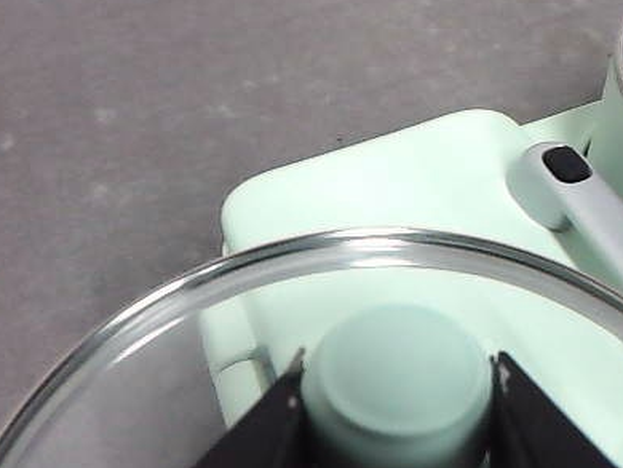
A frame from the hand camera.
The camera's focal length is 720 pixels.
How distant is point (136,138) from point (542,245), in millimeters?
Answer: About 300 millimetres apart.
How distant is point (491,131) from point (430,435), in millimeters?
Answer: About 293 millimetres apart.
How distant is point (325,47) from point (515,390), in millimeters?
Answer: About 485 millimetres apart.
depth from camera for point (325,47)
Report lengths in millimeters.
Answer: It's roughly 558 millimetres from the lens.
